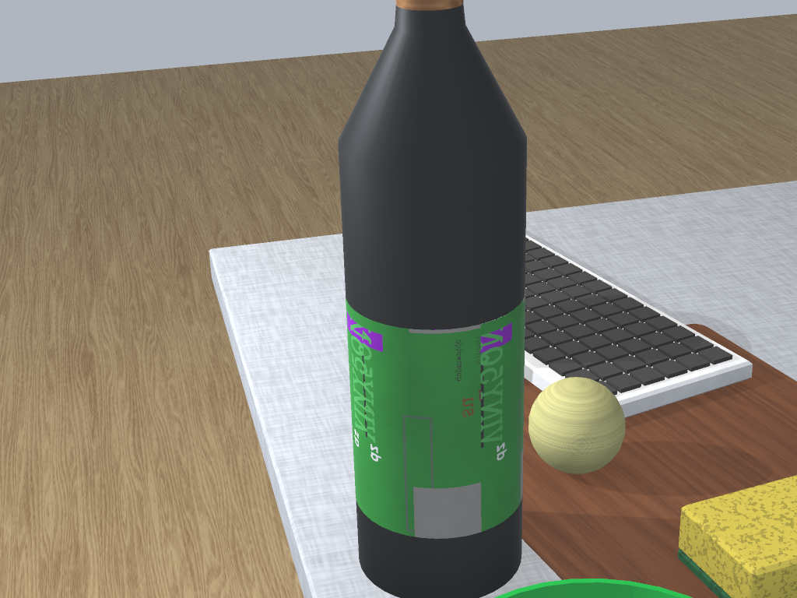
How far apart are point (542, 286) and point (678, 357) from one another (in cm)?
14.2

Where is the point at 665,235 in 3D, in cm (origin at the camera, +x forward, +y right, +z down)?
(110.0, 23.0, -5.5)

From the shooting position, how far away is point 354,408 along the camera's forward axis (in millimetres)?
638

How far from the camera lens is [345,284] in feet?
2.026

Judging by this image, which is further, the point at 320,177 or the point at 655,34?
the point at 655,34

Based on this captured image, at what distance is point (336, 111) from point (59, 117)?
95.8 centimetres

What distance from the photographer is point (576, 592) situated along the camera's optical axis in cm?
58.3

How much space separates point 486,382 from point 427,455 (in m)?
0.046

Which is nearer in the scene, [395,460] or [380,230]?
[380,230]

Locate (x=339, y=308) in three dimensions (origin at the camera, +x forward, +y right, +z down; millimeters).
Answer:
(983, -45, 7)

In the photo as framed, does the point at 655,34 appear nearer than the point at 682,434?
No

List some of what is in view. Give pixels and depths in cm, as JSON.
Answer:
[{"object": "bottle", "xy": [435, 311], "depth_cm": 58.4}]

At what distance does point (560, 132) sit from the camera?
408.0cm

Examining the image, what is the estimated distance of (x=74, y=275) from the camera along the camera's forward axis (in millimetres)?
3132

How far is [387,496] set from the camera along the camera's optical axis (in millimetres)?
635

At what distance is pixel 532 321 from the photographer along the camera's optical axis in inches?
35.93

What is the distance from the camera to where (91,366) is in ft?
8.800

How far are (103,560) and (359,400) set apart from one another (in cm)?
154.2
